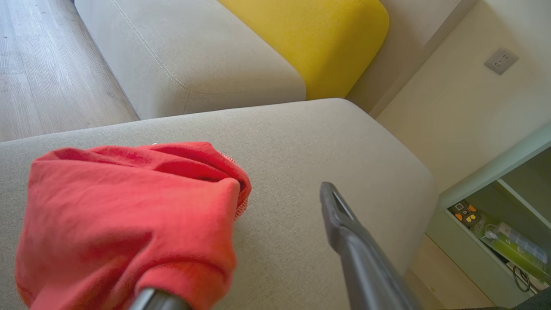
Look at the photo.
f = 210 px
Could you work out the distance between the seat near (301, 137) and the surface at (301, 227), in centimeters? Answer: 24.2 centimeters
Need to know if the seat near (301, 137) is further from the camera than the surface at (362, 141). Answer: nope
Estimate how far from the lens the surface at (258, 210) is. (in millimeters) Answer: 341 millimeters
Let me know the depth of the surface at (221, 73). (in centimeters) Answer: 63.7 centimeters
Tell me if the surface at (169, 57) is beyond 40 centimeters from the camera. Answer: yep
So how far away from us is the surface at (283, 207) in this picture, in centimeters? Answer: 36.6 centimeters
